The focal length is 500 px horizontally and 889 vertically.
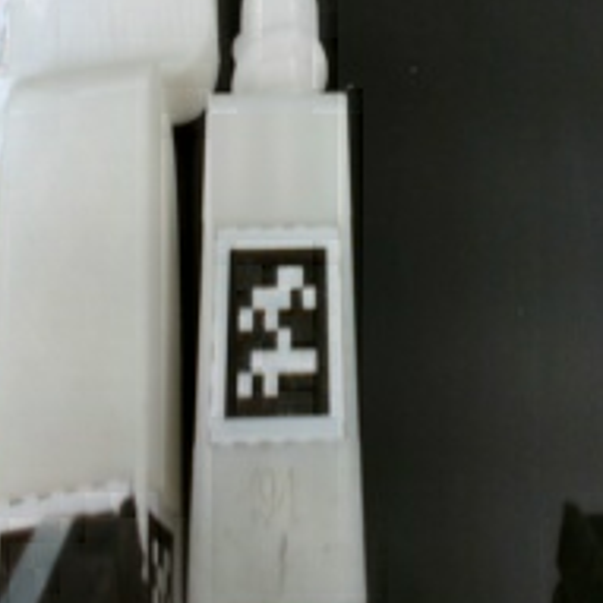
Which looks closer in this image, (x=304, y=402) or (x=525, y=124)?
(x=304, y=402)

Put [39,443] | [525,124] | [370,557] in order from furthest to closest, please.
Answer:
1. [525,124]
2. [370,557]
3. [39,443]

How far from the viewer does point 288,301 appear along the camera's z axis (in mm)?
99

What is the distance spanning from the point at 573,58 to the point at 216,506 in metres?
0.128

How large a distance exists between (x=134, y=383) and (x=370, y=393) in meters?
0.057

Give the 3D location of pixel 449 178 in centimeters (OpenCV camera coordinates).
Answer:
(4.1, -1.9, 13.8)

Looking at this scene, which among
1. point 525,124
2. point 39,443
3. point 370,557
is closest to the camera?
point 39,443

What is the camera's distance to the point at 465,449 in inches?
4.79

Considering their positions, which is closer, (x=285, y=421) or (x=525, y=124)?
(x=285, y=421)

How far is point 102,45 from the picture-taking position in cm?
11.8

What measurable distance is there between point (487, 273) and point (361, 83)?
1.85 inches

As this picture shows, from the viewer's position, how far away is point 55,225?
101mm

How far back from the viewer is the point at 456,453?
12.2cm

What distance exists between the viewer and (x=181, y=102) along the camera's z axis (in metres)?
0.123

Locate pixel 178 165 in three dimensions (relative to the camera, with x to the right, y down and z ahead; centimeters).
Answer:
(-3.3, -2.1, 13.6)

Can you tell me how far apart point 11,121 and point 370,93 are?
9.0cm

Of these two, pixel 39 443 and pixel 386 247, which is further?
pixel 386 247

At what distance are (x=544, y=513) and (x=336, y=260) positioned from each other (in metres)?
0.063

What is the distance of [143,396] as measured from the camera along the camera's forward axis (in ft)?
0.311

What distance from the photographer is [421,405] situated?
12.4 centimetres

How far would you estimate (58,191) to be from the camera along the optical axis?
10.3cm

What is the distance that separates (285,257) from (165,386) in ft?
0.102

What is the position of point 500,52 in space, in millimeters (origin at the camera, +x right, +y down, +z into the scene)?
(60, -42, 147)
